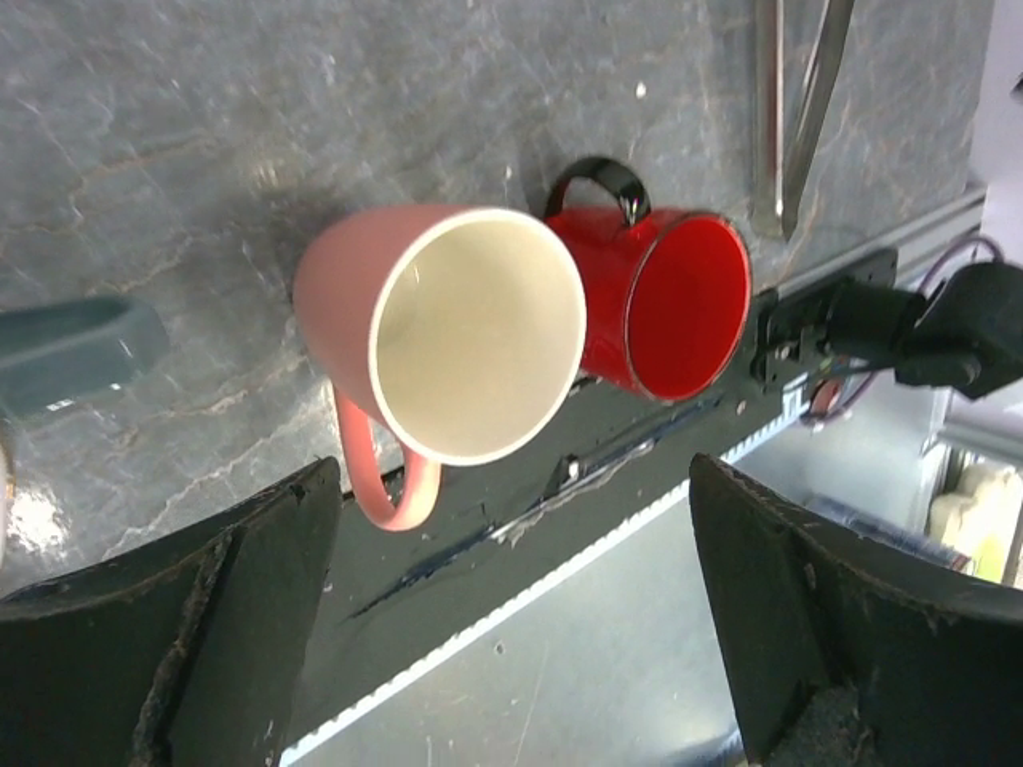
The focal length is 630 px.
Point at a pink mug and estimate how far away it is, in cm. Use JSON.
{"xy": [441, 312], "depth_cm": 26.3}
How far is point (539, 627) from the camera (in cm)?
40.9
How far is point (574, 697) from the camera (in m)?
0.455
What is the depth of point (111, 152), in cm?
20.9
